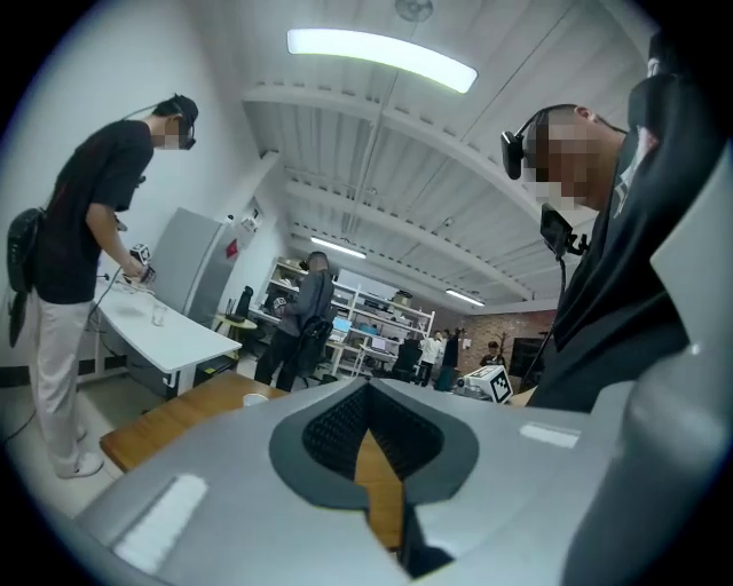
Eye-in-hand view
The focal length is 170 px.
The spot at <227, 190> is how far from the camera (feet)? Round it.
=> 5 feet
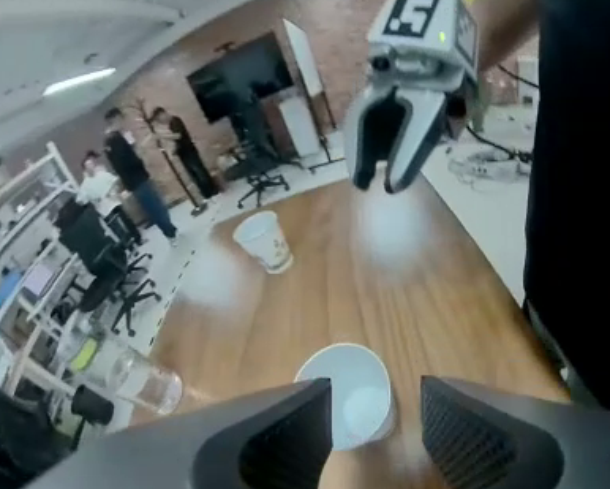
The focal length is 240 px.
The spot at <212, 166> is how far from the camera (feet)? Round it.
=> 14 feet
